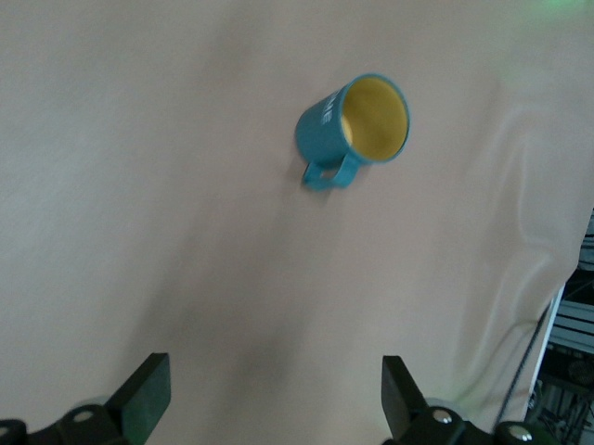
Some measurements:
Is the cup at pixel column 354, row 129 beyond where the jaws end up after a 47cm advance along their pointing direction? Answer yes or no.
no
camera view, up or down, to get the fingers pointed at the cup at pixel column 354, row 129
up
Would lining up on the cup at pixel column 354, row 129 mean heading right? Answer yes or no.
yes
